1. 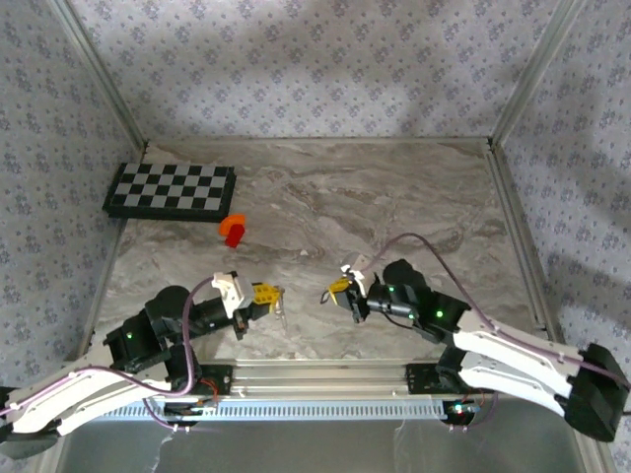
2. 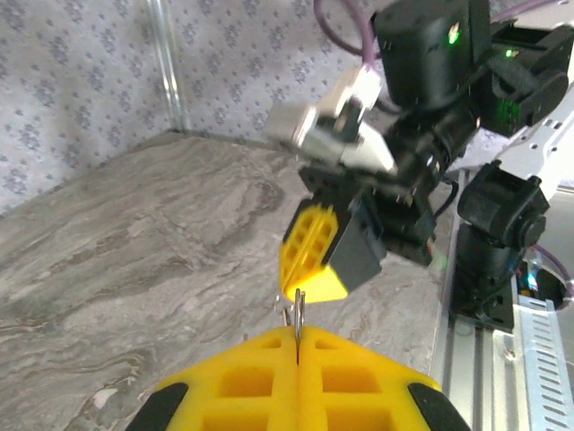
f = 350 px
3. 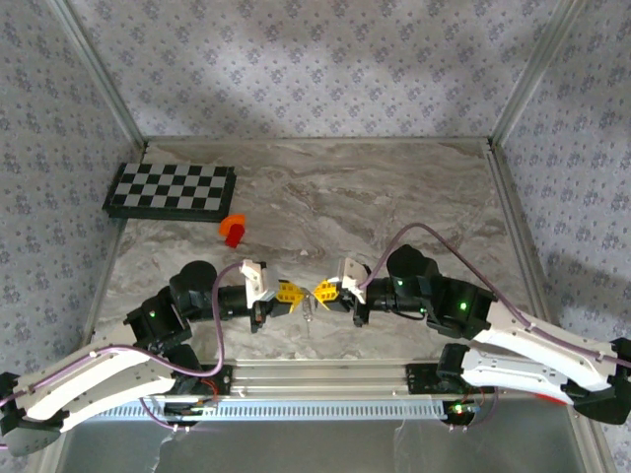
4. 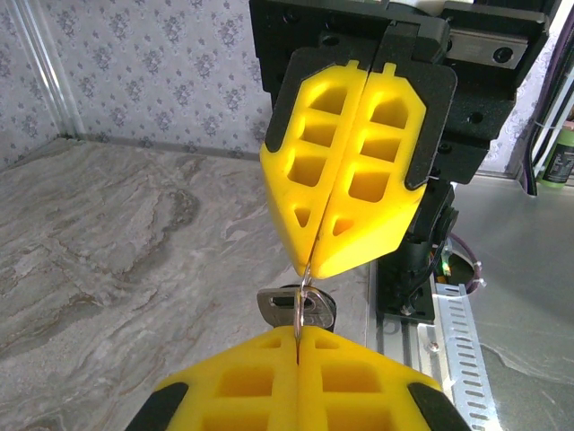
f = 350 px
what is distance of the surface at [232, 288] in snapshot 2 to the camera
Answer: 0.465 m.
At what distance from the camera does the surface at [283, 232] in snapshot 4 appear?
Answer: 0.110 m.
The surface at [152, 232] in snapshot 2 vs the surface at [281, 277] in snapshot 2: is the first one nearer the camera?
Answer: No.
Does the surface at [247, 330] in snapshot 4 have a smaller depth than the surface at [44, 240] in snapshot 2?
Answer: Yes.
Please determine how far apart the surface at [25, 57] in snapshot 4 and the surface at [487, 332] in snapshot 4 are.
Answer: 0.976 m.
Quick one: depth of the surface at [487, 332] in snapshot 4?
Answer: 0.418 m.
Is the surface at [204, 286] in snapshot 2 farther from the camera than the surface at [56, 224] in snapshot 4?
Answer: No.
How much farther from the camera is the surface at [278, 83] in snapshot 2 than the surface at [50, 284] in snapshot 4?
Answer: 0.357 m.
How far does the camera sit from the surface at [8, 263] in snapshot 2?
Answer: 0.508 m.
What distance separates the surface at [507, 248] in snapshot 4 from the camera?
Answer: 0.538 m.
